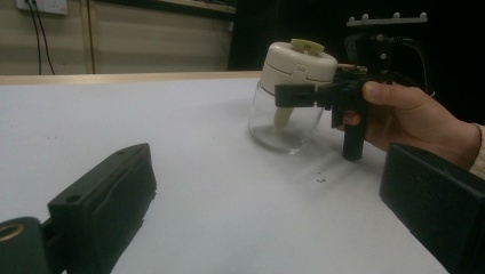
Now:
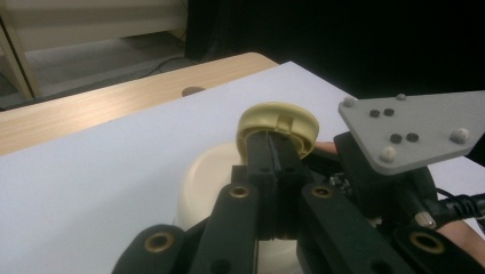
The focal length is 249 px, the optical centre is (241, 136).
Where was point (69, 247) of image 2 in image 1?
[188, 115]
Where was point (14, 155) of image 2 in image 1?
[150, 83]
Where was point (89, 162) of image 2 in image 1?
[191, 91]
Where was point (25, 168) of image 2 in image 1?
[157, 88]
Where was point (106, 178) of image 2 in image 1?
[202, 98]
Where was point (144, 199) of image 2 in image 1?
[226, 108]
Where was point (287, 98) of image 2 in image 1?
hidden
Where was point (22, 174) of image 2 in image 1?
[156, 89]
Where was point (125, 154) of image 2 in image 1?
[210, 92]
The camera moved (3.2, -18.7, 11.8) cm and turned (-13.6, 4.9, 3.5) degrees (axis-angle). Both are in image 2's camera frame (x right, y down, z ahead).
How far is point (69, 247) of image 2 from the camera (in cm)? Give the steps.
In image 1: (188, 115)
Lens distortion: small
Without the rotation = (188, 115) rotated by (13.6, -4.9, -3.5) degrees = (159, 56)
Disparity in y = 56 - 247 = -191 px
Pixels from centre = 56 - 136 = -80 px
Depth = (focal length · move down - pixels from centre · move ahead) / disparity = (249 · (-18.7) - (-80) · 11.8) / (-191) = (-4656.3 - (-944)) / (-191) = -3712.3 / (-191) = 19.4 cm
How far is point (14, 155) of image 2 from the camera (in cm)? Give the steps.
In image 1: (150, 83)
Lens distortion: small
Without the rotation = (150, 83) rotated by (13.6, -4.9, -3.5) degrees = (111, 20)
Disparity in y = 20 - 155 = -135 px
Pixels from centre = 20 - 136 = -116 px
Depth = (focal length · move down - pixels from centre · move ahead) / disparity = (249 · (-18.7) - (-116) · 11.8) / (-135) = (-4656.3 - (-1368.8)) / (-135) = -3287.5 / (-135) = 24.4 cm
